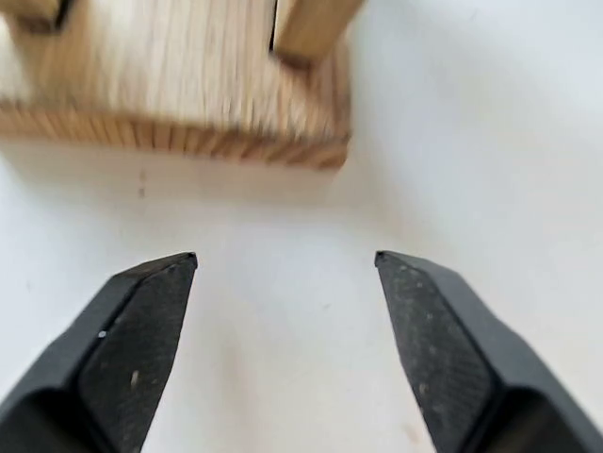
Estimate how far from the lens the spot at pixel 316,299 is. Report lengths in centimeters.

about 11.7 cm

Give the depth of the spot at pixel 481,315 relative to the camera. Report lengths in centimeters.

about 5.9 cm

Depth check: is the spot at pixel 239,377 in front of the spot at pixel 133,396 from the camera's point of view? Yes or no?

no

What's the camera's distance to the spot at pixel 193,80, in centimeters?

about 10.9 cm

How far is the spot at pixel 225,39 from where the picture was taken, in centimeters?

about 11.5 cm

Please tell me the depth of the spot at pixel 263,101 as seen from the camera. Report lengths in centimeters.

about 11.2 cm

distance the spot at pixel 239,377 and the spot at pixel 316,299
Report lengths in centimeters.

about 4.0 cm

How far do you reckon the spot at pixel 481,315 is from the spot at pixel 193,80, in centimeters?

about 12.0 cm

